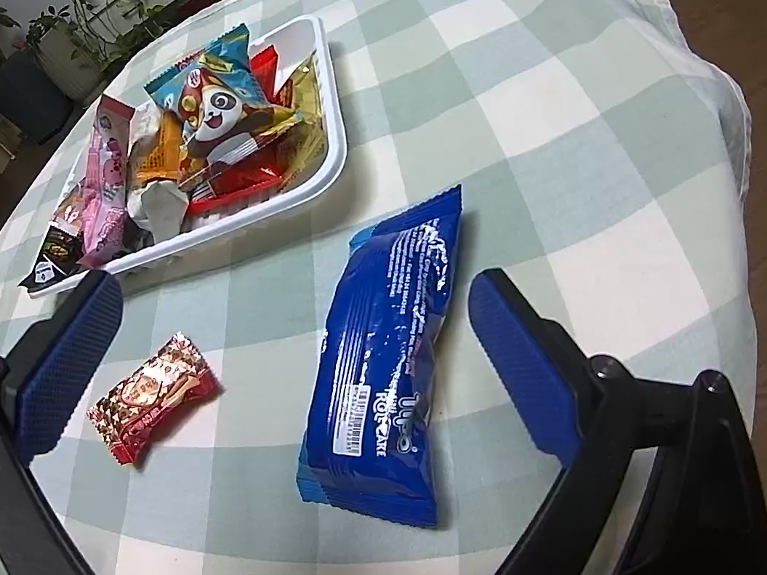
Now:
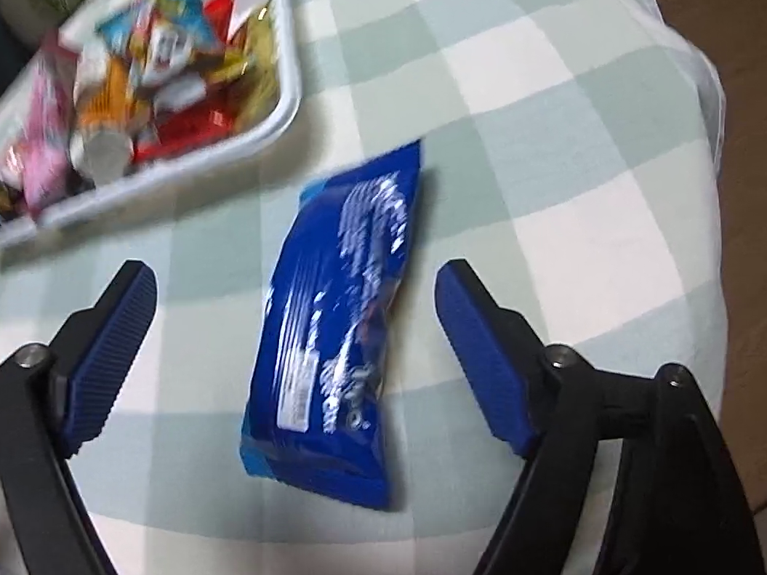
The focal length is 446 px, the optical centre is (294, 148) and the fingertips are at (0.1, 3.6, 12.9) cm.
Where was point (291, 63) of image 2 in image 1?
[335, 116]
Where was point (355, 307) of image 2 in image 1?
[403, 342]
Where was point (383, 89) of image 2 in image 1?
[423, 137]
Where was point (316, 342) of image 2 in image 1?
[368, 375]
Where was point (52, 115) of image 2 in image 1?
[109, 171]
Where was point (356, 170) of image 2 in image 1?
[401, 216]
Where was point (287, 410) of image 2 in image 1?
[342, 438]
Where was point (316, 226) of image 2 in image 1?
[366, 270]
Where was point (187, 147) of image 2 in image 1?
[240, 199]
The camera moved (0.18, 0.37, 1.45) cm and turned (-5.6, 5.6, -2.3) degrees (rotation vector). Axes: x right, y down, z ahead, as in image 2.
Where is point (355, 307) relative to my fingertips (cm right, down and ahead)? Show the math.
Match in image 1: (403, 342)
Lens distortion: too large to triangulate
Depth ≈ 13.1 cm
Right of the camera ≈ 1.9 cm
Down from the camera ≈ 4.9 cm
From the fingertips = (right, down, depth) − fingertips = (1.9, 4.9, 13.1) − (0.1, 3.6, 12.9) = (1.8, 1.3, 0.2) cm
Between the fingers? maybe
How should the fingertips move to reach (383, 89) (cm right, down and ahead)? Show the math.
Match in image 1: (423, 137)
Lens distortion: small
Without the rotation = (423, 137) rotated by (5.6, -5.6, 2.3) degrees = (379, 98)
Disparity in y = 98 − 89 = 9 px, too small to triangulate
Depth ≈ 22.4 cm
Right of the camera ≈ 4.6 cm
Down from the camera ≈ -3.1 cm
From the fingertips = (right, down, depth) − fingertips = (4.6, -3.1, 22.4) − (0.1, 3.6, 12.9) = (4.5, -6.7, 9.5) cm
Between the fingers? no
